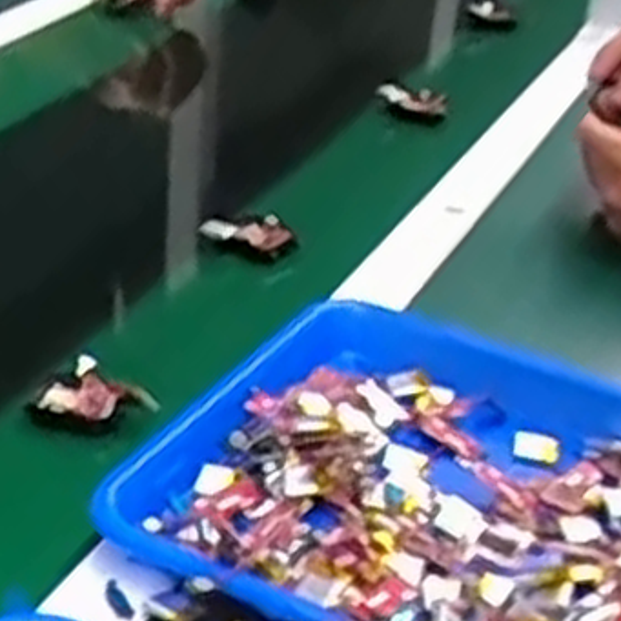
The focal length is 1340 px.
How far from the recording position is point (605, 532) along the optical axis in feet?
1.963

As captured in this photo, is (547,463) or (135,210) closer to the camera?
(547,463)

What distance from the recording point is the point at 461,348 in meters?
0.707

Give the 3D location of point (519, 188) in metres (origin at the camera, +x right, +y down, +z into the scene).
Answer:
(0.140, -0.080, 0.915)

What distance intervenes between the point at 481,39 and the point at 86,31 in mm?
365

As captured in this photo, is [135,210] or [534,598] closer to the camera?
[534,598]

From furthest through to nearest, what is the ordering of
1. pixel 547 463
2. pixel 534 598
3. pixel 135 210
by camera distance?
pixel 135 210 > pixel 547 463 > pixel 534 598

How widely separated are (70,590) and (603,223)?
0.442 meters

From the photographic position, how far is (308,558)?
54.3 centimetres

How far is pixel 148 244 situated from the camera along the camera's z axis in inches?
62.59

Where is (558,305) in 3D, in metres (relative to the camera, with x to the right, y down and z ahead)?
(0.166, -0.003, 0.910)

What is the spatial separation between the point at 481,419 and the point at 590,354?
0.800 ft

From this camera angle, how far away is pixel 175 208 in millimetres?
1570

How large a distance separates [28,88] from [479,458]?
72.6 cm

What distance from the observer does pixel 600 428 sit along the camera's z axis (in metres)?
0.697

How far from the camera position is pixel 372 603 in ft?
1.683

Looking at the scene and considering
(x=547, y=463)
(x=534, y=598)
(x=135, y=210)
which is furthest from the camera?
(x=135, y=210)

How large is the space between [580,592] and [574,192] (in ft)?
1.214

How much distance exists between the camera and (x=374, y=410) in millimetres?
673

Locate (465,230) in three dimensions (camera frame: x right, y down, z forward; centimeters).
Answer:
(10.4, -5.3, 92.1)

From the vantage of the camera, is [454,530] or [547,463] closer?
[454,530]

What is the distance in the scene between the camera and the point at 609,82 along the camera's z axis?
3.068 feet

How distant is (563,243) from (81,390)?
0.370m
